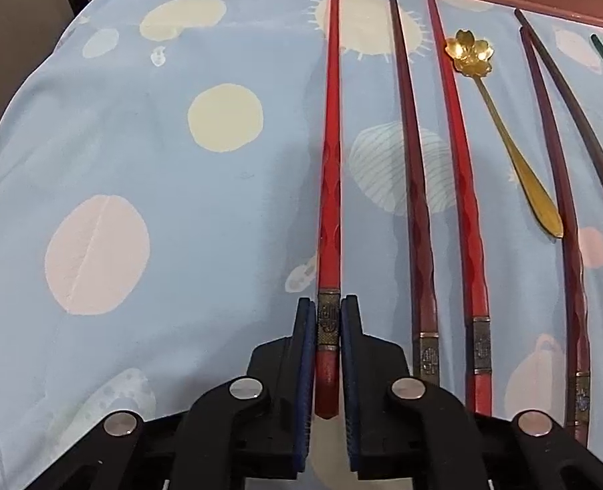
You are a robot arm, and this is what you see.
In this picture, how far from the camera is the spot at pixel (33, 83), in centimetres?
18.5 cm
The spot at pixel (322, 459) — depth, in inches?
4.5 in
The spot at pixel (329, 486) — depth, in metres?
0.111 m
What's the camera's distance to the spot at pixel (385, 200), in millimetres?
154 mm
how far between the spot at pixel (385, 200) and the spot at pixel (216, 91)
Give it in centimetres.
9.1 cm
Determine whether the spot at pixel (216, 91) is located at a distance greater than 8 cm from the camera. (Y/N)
Y
